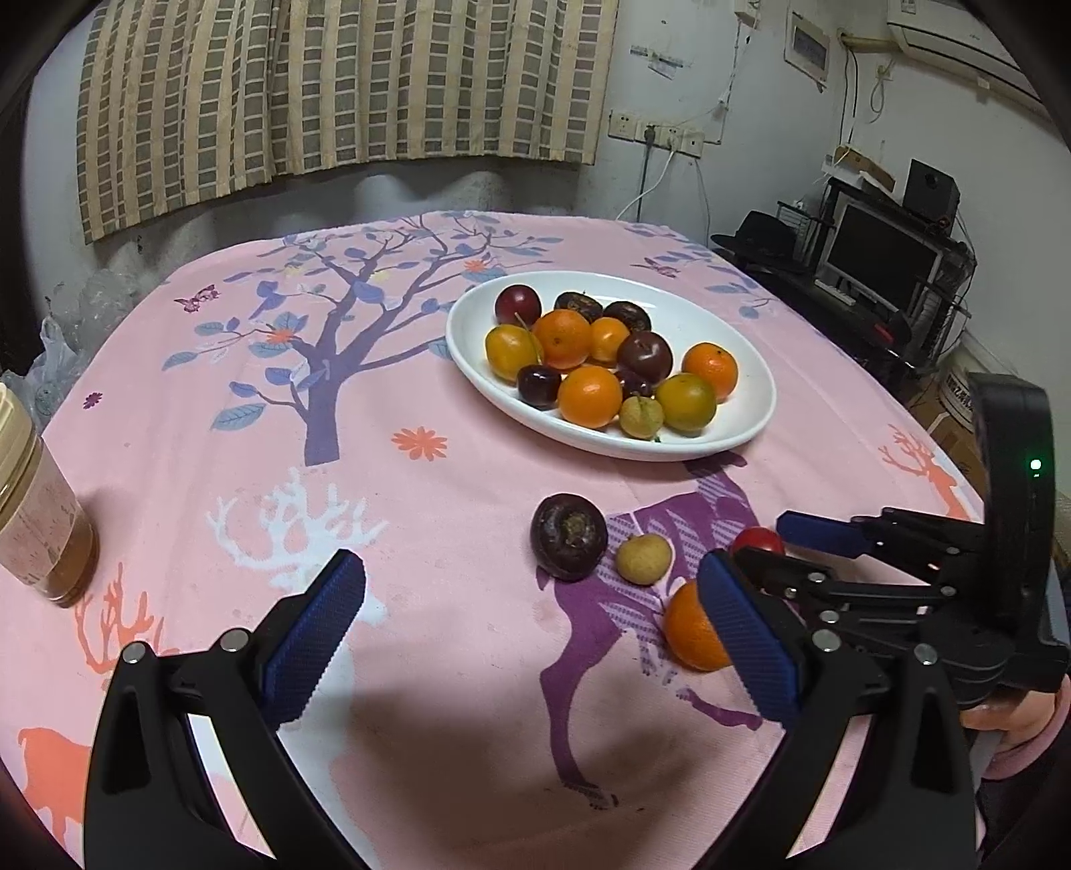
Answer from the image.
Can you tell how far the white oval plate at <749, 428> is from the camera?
Close to 23.2 centimetres.
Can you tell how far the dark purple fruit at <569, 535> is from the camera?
Close to 17.7 centimetres.
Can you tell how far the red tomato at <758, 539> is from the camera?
Close to 17.9 centimetres.
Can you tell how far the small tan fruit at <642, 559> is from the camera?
Close to 17.4 centimetres.
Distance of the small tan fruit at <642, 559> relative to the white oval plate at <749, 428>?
~12.1 centimetres
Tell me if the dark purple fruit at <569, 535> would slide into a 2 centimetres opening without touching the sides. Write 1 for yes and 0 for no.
0
